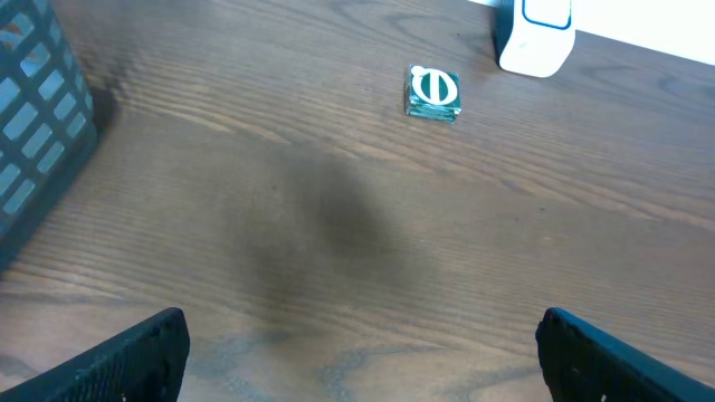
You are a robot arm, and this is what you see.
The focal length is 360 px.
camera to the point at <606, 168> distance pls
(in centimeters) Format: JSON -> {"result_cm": 46.0}
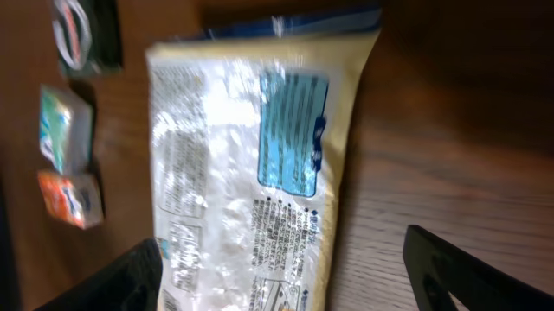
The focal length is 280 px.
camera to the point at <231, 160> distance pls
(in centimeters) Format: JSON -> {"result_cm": 15.1}
